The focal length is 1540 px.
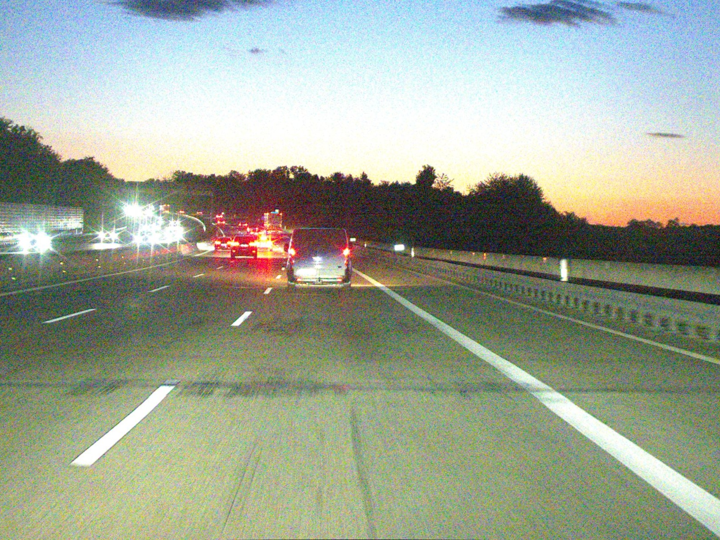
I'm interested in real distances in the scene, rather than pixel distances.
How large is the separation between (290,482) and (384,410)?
445 centimetres

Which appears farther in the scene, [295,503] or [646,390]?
[646,390]

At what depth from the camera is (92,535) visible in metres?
8.13

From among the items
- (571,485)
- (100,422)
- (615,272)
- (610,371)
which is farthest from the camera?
(615,272)

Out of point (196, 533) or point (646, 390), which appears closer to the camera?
point (196, 533)

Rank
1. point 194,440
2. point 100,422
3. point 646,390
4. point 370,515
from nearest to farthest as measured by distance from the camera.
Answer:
point 370,515 < point 194,440 < point 100,422 < point 646,390

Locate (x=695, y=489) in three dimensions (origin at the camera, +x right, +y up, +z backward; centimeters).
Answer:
(217, -141, -999)

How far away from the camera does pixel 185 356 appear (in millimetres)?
20570

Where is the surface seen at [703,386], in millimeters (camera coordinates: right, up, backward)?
(3880, -1305, -17464)

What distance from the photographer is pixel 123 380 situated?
1709cm

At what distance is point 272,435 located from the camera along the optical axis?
12.5 m

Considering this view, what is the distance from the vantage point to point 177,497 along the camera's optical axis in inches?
375

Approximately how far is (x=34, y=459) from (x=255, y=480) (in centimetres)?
180

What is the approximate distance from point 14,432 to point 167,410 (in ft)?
6.91

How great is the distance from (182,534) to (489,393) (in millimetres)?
8312

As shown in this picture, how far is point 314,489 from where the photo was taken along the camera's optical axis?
987 cm

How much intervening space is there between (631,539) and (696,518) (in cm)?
87

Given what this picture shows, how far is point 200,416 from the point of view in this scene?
13.8 meters

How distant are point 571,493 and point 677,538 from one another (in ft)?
4.93

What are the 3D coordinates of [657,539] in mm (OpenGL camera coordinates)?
(1582, -1427, -8226)

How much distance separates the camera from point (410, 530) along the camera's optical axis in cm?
840

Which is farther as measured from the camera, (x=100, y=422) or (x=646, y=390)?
(x=646, y=390)

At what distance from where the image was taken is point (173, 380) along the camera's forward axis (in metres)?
17.1
